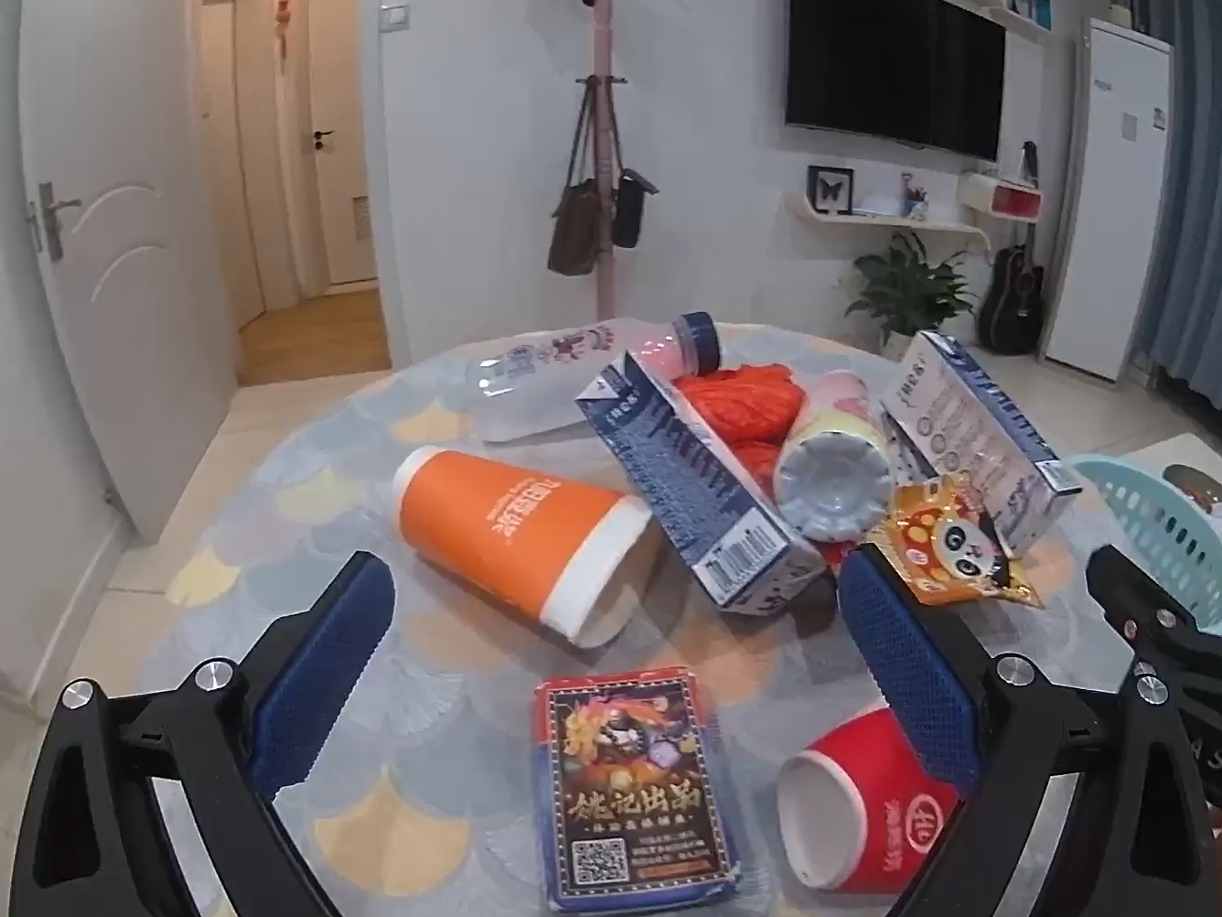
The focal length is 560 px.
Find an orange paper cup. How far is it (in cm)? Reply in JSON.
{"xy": [563, 551], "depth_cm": 21.0}
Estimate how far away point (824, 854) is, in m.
0.120
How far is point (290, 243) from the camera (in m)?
2.666
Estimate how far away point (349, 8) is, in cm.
226.2
